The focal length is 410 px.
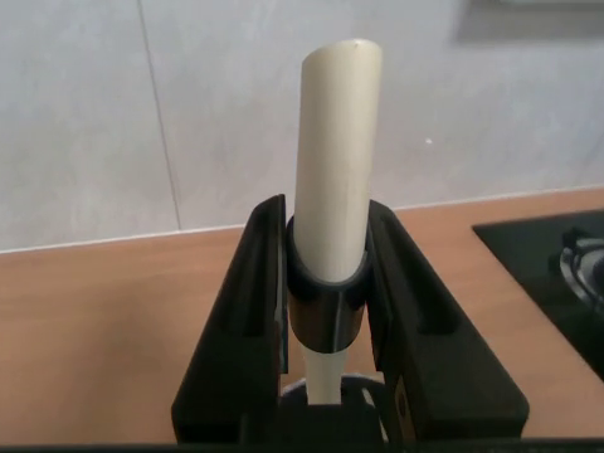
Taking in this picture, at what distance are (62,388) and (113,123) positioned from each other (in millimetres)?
345

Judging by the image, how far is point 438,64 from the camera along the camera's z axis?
63.3 centimetres

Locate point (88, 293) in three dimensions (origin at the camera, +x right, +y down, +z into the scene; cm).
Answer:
(-29.6, 9.4, 56.0)

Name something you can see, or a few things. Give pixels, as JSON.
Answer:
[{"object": "knife", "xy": [334, 164]}]

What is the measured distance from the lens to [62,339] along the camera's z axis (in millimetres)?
500

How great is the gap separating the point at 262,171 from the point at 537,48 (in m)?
0.479

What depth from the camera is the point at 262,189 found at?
0.696 metres

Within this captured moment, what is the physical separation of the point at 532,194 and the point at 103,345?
0.830 meters

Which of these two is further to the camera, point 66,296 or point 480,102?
point 480,102

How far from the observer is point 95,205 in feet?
2.115

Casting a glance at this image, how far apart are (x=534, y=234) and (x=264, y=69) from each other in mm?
497

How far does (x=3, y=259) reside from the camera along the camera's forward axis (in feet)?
1.945

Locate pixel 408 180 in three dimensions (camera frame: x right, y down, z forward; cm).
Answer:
(20.0, -8.6, 77.7)

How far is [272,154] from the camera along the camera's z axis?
0.660 m

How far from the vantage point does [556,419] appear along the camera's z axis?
1.431ft

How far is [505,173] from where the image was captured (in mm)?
834
